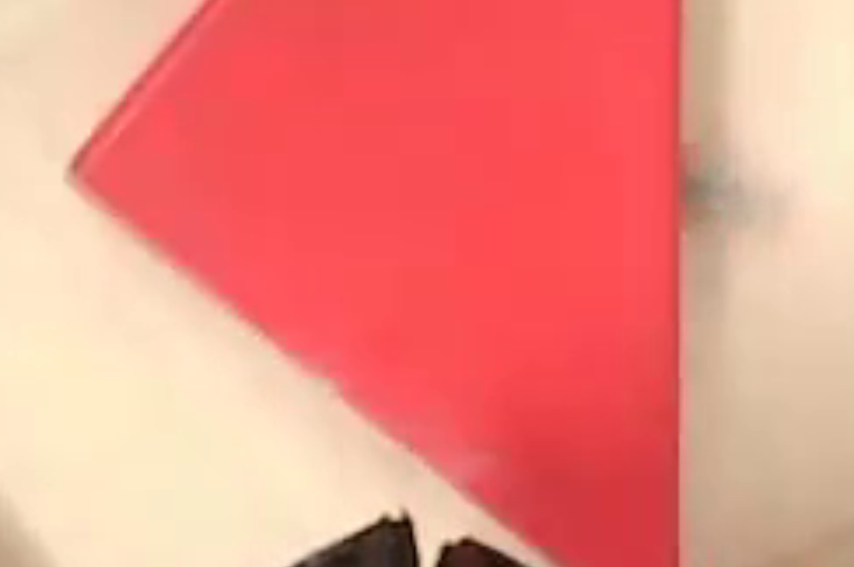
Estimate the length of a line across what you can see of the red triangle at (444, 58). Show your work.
True span ≈ 4.1 cm
Opposite edges: (163, 56), (678, 61)
Apparent span = sqrt((678 - 163)^2 + (61 - 56)^2) = 515 px
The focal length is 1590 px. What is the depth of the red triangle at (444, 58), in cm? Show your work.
Distance = focal length * true span / apparent span = 1590 * 4.1 / 515 = 12.7 cm
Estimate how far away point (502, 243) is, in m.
0.131
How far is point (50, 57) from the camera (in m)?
0.131
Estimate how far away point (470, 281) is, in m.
0.132
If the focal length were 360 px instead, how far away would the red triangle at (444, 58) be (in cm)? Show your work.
Distance = focal length * true span / apparent span = 360 * 4.1 / 515 = 2.9 cm
